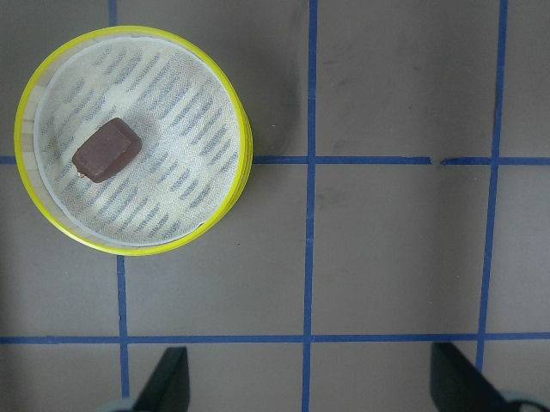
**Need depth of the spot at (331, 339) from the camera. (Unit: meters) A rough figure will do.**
0.53 meters

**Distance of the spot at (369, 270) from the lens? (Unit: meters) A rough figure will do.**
0.52 meters

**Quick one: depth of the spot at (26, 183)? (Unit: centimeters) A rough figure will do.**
38 centimeters

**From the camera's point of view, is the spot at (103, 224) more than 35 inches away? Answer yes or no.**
No

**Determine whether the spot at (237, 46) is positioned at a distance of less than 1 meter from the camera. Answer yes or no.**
Yes

